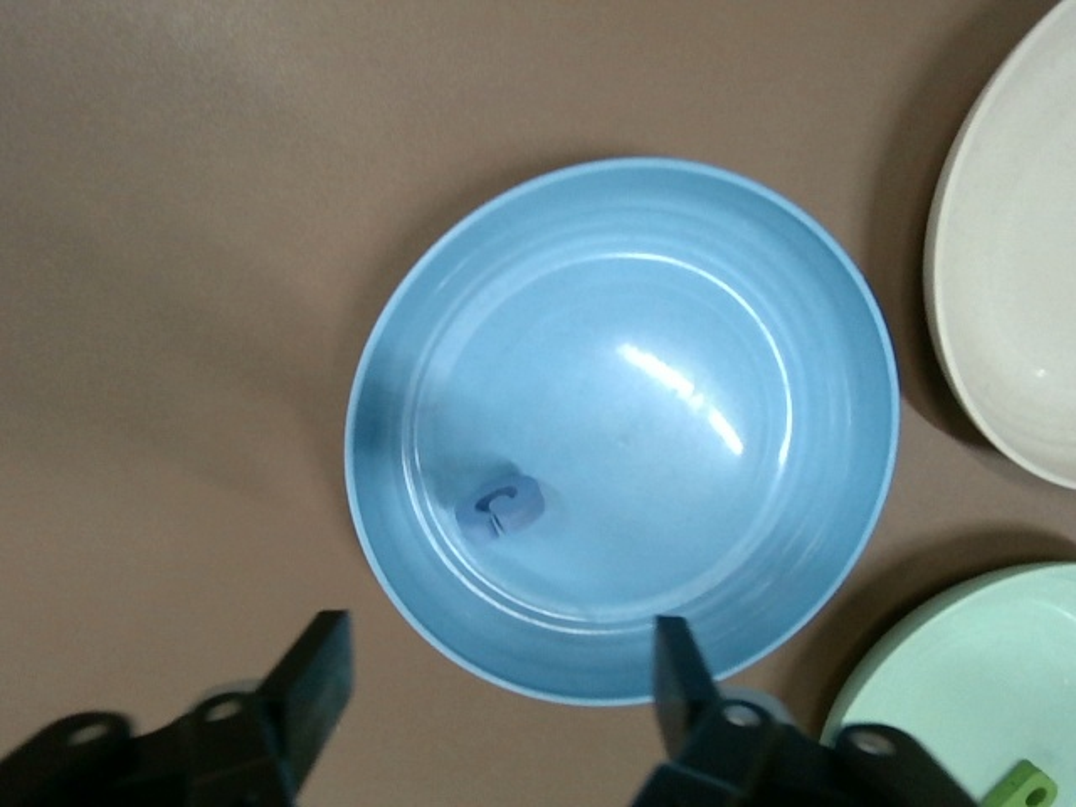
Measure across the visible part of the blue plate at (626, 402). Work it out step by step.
True size: about 19.6 cm
Opposite edges: (352, 512), (890, 348)
Apparent size = sqrt((890 - 352)^2 + (512 - 348)^2) = 562 px
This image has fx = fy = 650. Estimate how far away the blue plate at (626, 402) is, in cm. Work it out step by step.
Depth = focal length * true size / apparent size = 650 * 19.6 / 562 = 22.7 cm
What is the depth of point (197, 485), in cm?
23.3
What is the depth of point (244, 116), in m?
0.21
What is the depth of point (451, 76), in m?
0.21
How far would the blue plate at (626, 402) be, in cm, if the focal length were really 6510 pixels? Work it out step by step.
Depth = focal length * true size / apparent size = 6510 * 19.6 / 562 = 227.0 cm
